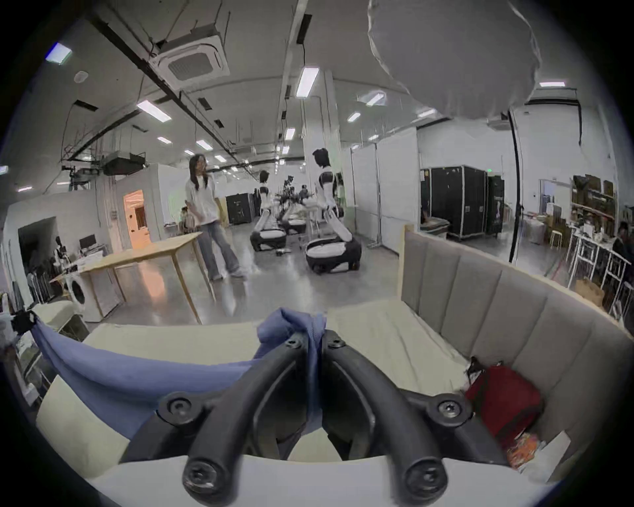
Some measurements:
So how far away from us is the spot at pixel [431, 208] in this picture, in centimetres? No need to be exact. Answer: About 353 cm
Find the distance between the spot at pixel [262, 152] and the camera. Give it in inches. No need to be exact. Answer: About 293 in
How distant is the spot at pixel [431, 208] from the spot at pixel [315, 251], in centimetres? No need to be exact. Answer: About 296 cm
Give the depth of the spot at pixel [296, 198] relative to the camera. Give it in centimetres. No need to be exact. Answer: About 205 cm
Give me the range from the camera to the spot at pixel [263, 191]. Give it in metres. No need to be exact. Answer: About 3.25 m
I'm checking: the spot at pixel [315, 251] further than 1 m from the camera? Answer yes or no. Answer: Yes
